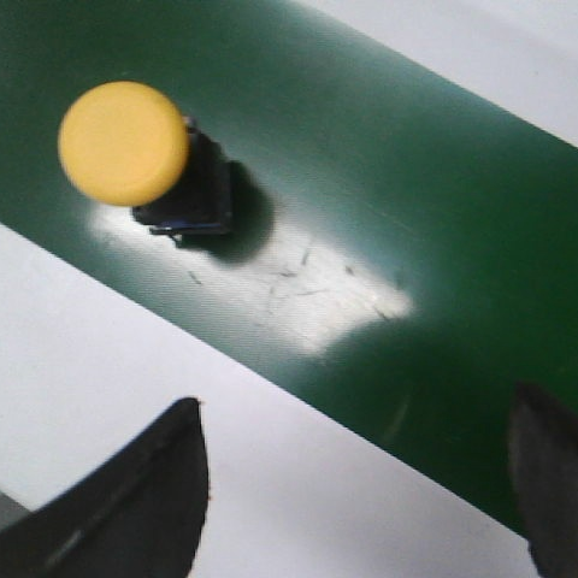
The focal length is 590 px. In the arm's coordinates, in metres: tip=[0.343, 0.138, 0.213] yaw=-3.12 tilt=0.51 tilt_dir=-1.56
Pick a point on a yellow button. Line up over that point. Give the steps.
Yellow button: at (123, 143)
Where the gripper would land: (363, 400)
Offset right in the image ≈ -0.068 m
Offset up in the image ≈ 0.079 m
Image right, in the arm's axes = (cos(yaw), sin(yaw)) = (cos(-3.12), sin(-3.12)) = (-1.000, -0.022)
Image up, in the arm's axes = (-sin(yaw), cos(yaw)) = (0.022, -1.000)
Move = offset right × image right + offset up × image up = -0.068 × (-1.000, -0.022) + 0.079 × (0.022, -1.000) = (0.070, -0.078) m
Target = tip + move = (0.343, 0.138) + (0.070, -0.078) = (0.413, 0.060) m
Length of the move = √(0.070² + (-0.078)²) = 0.105 m
Lined up to begin with (within 0.02 m)? 0.105 ≥ 0.02, so no
